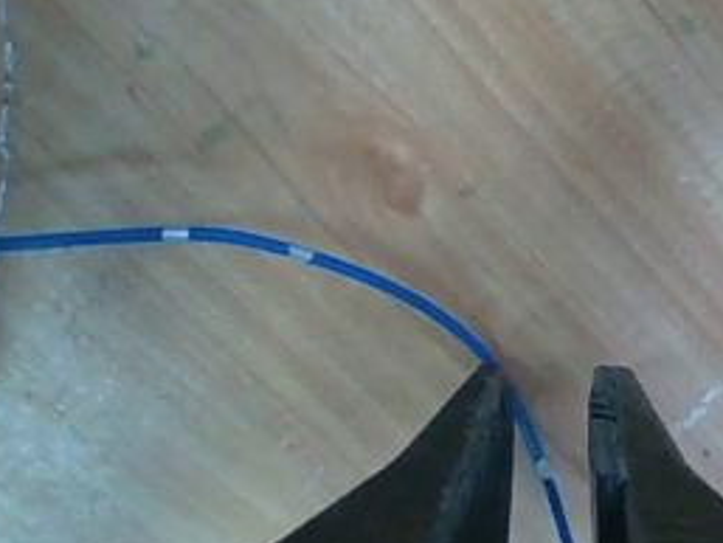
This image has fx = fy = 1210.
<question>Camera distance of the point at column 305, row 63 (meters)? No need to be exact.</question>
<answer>~0.14 m.</answer>
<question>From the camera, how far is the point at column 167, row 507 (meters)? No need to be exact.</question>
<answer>~0.16 m.</answer>
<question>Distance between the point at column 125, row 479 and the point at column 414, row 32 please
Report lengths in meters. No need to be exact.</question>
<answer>~0.06 m.</answer>
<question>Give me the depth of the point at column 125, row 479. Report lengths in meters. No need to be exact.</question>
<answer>~0.16 m.</answer>
